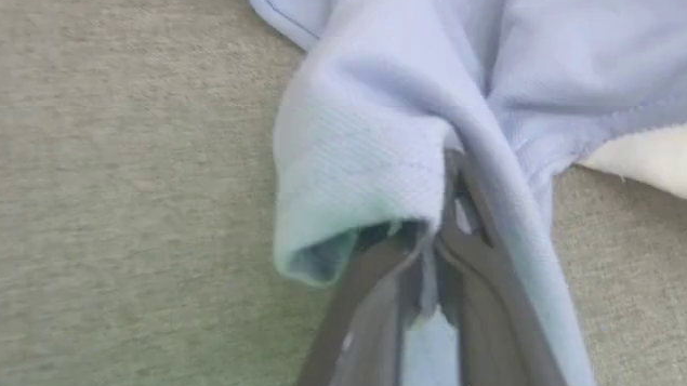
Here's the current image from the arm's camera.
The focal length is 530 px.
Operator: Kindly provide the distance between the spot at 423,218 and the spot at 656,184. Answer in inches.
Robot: ~3.9 inches
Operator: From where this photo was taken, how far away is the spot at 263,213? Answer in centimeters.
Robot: ~13.9 centimeters
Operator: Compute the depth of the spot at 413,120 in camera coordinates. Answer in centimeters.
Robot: ~10.1 centimeters
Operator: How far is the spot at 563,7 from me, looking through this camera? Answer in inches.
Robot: ~5.7 inches
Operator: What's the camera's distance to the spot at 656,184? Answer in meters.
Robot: ~0.148 meters
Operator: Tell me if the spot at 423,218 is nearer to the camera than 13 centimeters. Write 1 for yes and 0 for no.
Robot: 1
